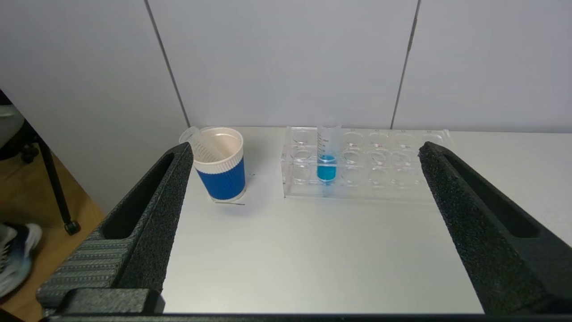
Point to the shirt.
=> can't see any shirt
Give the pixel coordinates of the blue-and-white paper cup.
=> (221, 167)
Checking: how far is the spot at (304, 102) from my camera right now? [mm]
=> around 542 millimeters
